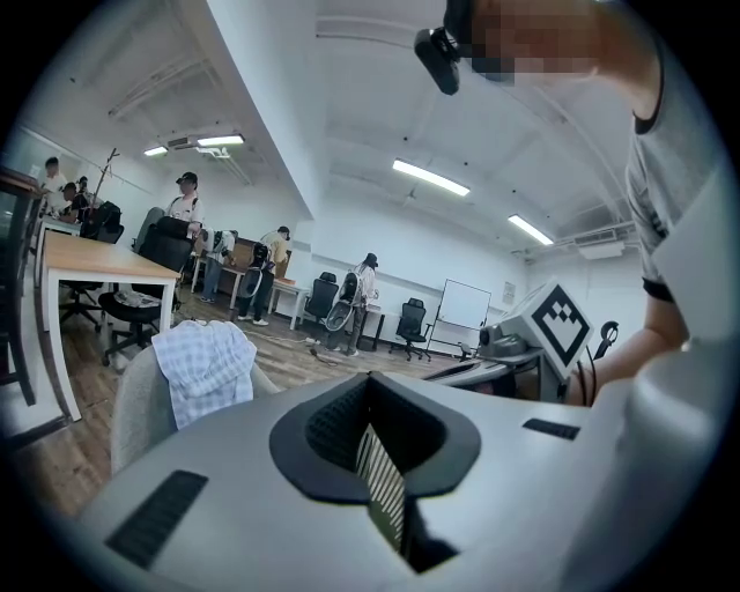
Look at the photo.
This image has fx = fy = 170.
[request] Is the surface at [229, 394] more distant from the camera than 0.4 ft? Reply YES or NO.
[reply] YES
[request] Tell me the distance from the camera to the surface at [335, 133]. In feet, please.
[reply] 6.7 ft
[request] What is the true 3D distance from the surface at [335, 133] to the surface at [333, 346] (feet)?
[reply] 10.2 ft
[request] Tell me the distance from the viewpoint to the surface at [487, 197]. In feet, please.
[reply] 8.3 ft
[request] distance the surface at [487, 197] and the surface at [229, 394]
In feet, please.
[reply] 12.5 ft
